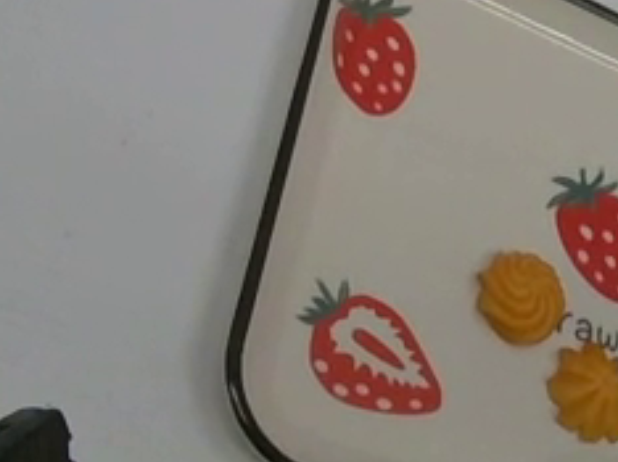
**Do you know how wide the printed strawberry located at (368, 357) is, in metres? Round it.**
0.04 m

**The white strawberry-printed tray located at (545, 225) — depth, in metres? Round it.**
0.47 m

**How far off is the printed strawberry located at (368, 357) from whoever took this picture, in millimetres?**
412 mm

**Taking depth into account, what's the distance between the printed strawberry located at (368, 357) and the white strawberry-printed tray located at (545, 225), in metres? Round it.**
0.11 m

